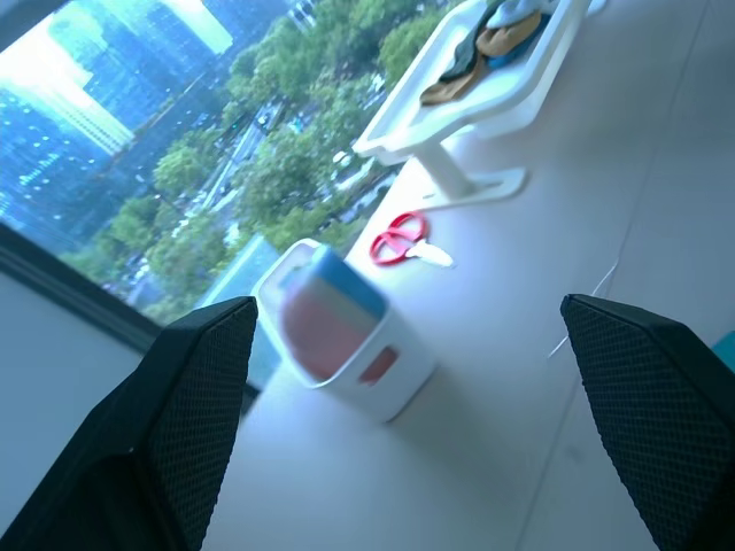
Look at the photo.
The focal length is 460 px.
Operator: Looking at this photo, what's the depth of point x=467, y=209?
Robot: 0.499m
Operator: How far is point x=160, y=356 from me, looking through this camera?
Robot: 0.071m
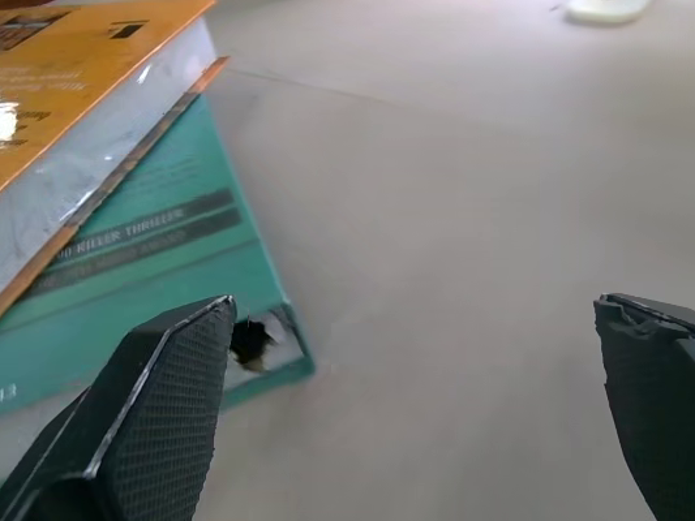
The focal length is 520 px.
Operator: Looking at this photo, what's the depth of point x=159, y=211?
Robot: 0.185m
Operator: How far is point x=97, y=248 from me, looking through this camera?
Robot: 0.174m
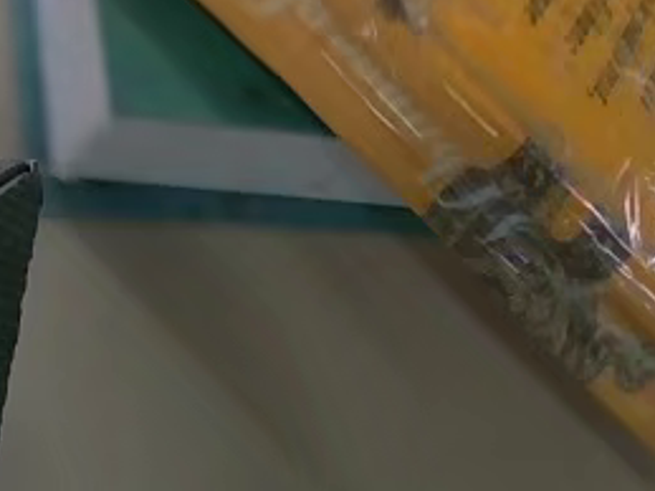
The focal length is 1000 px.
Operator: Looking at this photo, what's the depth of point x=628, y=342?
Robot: 0.138m
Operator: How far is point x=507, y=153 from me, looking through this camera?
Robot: 0.129m
